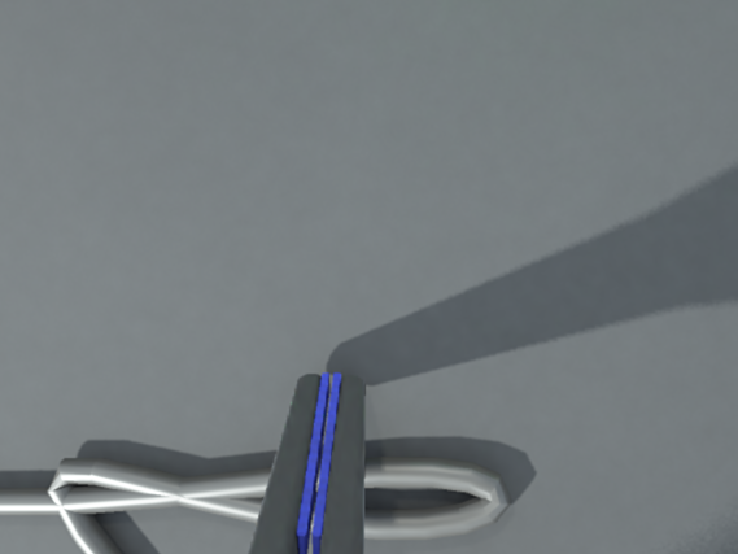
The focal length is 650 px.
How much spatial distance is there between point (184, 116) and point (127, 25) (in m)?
0.03

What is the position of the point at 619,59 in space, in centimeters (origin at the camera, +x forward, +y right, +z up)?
(12.3, 4.8, 4.2)

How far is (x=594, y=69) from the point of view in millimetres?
124

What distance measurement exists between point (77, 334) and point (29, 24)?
7.2 centimetres

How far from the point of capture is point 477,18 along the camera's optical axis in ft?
0.42

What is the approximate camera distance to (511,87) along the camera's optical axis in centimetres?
12.8

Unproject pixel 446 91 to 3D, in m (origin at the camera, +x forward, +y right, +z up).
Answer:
(0.130, 0.016, 0.038)

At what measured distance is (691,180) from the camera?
0.398ft

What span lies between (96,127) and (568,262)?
0.11 meters

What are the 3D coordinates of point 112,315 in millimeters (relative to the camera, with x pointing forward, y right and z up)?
(150, -58, -9)

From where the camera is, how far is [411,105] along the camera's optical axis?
13.2cm

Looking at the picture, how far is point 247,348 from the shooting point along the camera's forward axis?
143 mm

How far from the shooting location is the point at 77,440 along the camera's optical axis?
153 mm

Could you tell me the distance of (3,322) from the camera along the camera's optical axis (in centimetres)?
15.6

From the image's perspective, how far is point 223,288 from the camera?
0.14m
